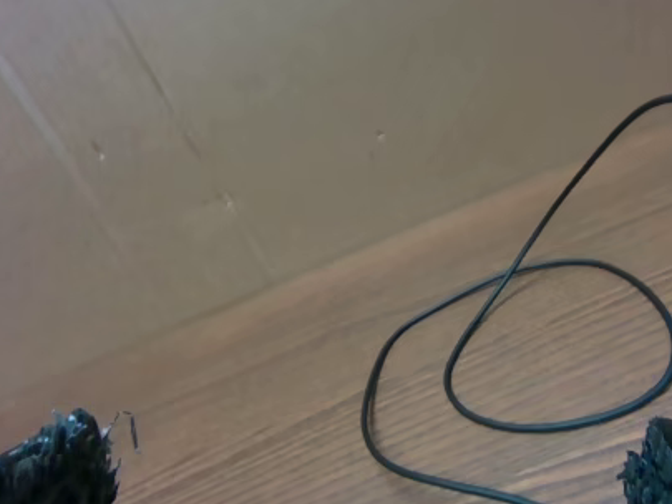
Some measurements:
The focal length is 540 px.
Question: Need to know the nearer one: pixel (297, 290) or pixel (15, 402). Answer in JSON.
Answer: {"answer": "pixel (297, 290)"}

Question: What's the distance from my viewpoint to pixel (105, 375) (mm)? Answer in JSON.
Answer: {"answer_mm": 675}

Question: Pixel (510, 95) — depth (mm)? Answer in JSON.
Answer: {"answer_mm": 573}

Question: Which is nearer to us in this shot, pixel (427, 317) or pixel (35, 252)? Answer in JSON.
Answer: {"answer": "pixel (427, 317)"}

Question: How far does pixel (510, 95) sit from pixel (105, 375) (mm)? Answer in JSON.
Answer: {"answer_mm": 577}

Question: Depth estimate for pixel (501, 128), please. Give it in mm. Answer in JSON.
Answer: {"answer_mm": 588}

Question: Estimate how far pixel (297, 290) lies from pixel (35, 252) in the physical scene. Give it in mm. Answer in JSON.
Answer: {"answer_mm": 322}

